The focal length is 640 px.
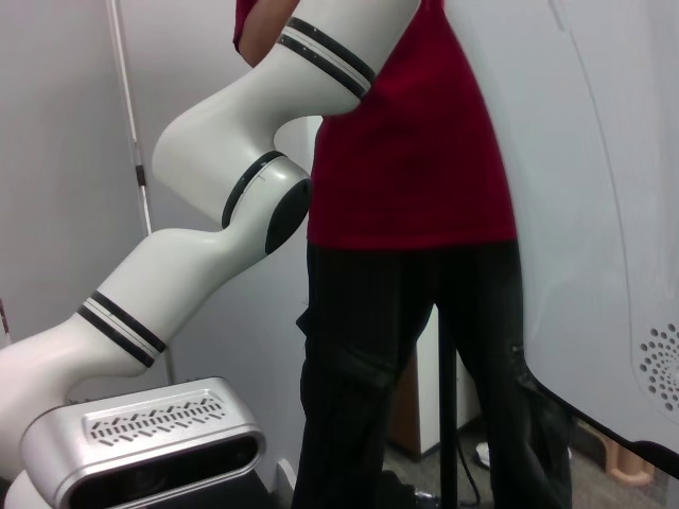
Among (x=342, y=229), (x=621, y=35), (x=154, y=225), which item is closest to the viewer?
(x=621, y=35)

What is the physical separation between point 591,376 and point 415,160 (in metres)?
0.538

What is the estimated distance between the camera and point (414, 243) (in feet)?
2.827

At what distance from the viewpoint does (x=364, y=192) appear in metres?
0.844

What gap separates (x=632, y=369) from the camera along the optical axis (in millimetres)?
291

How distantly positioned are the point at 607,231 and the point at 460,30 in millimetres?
131

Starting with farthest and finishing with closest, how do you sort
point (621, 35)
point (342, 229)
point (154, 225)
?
point (154, 225) > point (342, 229) > point (621, 35)

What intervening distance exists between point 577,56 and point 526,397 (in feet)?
2.364

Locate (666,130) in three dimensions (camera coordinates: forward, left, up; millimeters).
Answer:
(253, -129, 49)

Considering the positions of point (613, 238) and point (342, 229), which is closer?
point (613, 238)

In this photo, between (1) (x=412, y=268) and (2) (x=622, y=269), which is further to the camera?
(1) (x=412, y=268)

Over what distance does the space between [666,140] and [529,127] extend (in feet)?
0.235

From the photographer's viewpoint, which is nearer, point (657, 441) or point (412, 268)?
point (657, 441)

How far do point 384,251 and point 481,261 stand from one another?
0.442 ft

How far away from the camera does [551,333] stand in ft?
1.095

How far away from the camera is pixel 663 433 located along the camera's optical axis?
0.922 feet

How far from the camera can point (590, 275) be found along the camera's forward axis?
30.3cm

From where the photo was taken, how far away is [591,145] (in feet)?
0.936

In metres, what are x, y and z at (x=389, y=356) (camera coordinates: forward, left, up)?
(0.911, -0.081, -0.140)

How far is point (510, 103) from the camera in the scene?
321mm

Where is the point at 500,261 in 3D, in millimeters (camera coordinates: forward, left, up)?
(867, -224, -5)

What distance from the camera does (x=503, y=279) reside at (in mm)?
870

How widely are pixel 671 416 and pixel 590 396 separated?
4.3 cm
